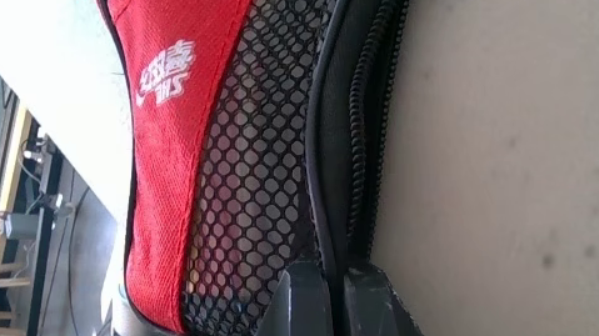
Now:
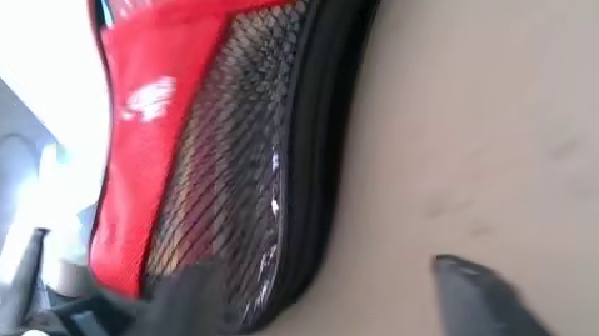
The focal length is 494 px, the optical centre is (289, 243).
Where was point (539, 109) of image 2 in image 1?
out of view
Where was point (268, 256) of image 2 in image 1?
moved
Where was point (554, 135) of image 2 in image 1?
out of view
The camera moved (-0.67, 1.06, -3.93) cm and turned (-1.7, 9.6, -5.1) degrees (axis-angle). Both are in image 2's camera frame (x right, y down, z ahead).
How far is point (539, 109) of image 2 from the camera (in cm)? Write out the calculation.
Same point in image 1: out of view, so can't triangulate
Depth ≈ 13.0 cm
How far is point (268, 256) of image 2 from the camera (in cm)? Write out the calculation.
Same point in image 1: it moved, so can't triangulate
Depth ≈ 15.5 cm
